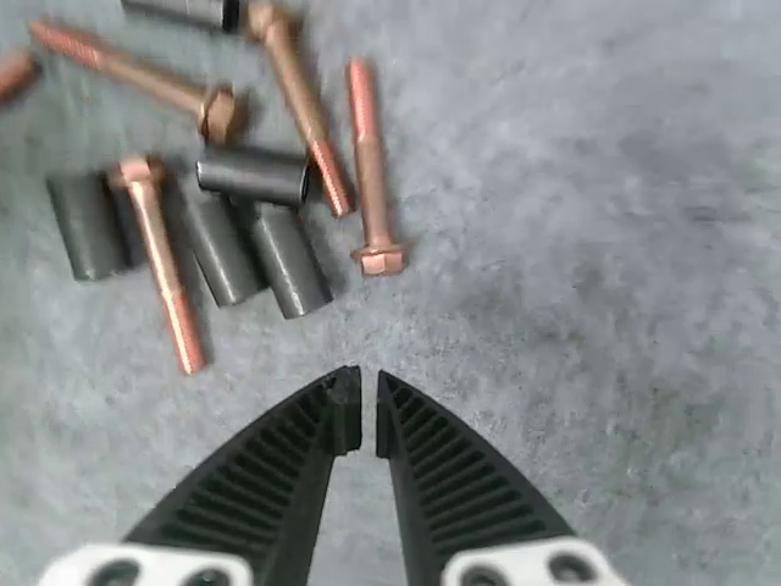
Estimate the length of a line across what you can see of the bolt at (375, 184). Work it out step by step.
Physical size ≈ 7.6 cm
Edges: (372, 70), (379, 275)
Size in pixels = √((379 - 372)² + (275 - 70)²) = 205 px
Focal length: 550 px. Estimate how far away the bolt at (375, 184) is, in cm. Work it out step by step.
Distance from the camera = focal length · physical size / size in pixels = 550 · 7.6 / 205 = 20.4 cm
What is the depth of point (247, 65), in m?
0.195
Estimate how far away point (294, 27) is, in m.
0.187
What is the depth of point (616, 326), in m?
0.210
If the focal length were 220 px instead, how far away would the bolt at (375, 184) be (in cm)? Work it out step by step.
Distance from the camera = focal length · physical size / size in pixels = 220 · 7.6 / 205 = 8.2 cm
